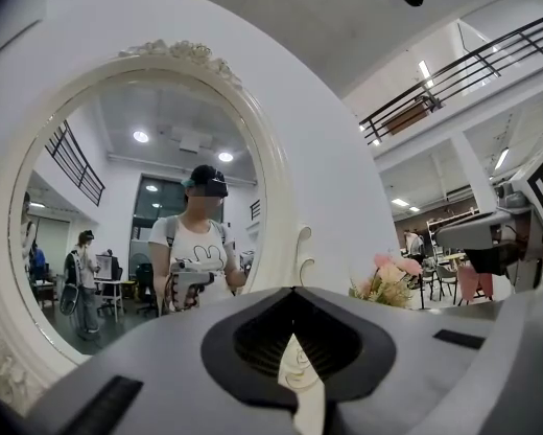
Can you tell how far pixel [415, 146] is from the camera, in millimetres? ~1814 millimetres
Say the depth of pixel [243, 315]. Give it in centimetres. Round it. ~7 centimetres
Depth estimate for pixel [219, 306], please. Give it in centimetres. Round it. ~8 centimetres
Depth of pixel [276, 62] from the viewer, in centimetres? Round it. ~54 centimetres
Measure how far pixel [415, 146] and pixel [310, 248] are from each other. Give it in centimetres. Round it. ~297 centimetres
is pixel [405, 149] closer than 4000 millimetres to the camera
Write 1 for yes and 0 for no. 1
